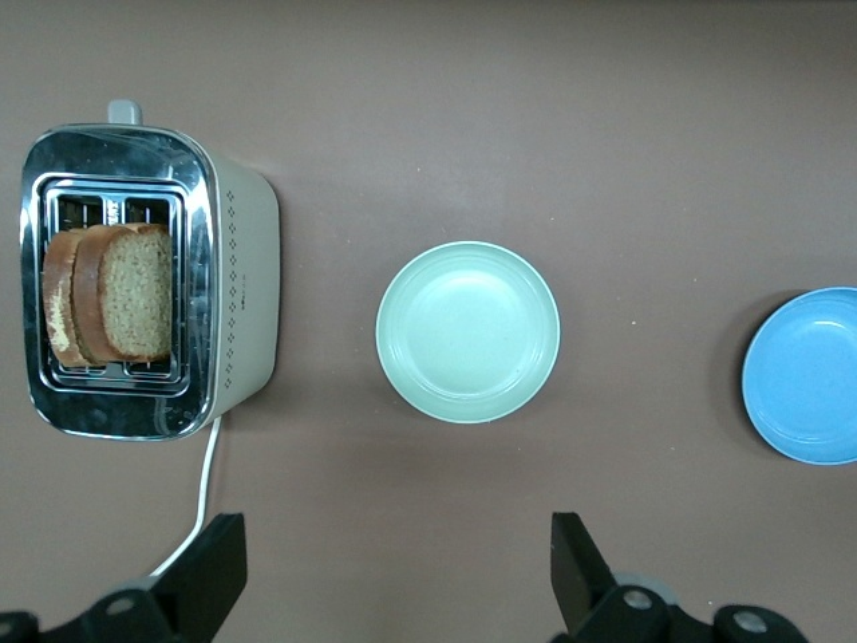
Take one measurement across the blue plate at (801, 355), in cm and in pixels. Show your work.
Real span ≈ 18.1 cm
Opposite edges: (799, 298), (799, 460)
Span in the image = 460 - 298 = 162 px
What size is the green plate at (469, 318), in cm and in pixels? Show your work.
Real span ≈ 19.8 cm
Opposite edges: (376, 332), (559, 332)
Span in the image = 559 - 376 = 183 px
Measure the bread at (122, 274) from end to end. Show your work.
Real span ≈ 10.1 cm
Opposite edges: (122, 225), (122, 361)
Span in the image = 361 - 225 = 136 px
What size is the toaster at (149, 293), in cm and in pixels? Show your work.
Real span ≈ 24.4 cm
Opposite edges: (149, 127), (149, 440)
Span in the image = 440 - 127 = 313 px
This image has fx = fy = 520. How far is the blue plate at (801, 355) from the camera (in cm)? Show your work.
Depth = focal length × real span / span in the image = 520 × 18.1 / 162 = 58.1 cm
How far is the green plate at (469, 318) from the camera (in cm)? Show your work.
Depth = focal length × real span / span in the image = 520 × 19.8 / 183 = 56.3 cm
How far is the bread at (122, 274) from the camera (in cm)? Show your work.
Depth = focal length × real span / span in the image = 520 × 10.1 / 136 = 38.6 cm
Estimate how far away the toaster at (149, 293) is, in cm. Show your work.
Depth = focal length × real span / span in the image = 520 × 24.4 / 313 = 40.5 cm
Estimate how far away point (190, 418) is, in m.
0.416
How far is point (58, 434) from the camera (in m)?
0.605
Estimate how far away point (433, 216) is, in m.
0.574
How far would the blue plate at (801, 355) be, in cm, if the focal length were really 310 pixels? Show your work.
Depth = focal length × real span / span in the image = 310 × 18.1 / 162 = 34.6 cm
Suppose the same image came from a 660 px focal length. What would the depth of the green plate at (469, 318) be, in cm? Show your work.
Depth = focal length × real span / span in the image = 660 × 19.8 / 183 = 71.4 cm
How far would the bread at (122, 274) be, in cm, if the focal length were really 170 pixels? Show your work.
Depth = focal length × real span / span in the image = 170 × 10.1 / 136 = 12.6 cm
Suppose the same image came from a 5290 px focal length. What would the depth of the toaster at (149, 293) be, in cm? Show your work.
Depth = focal length × real span / span in the image = 5290 × 24.4 / 313 = 412.4 cm
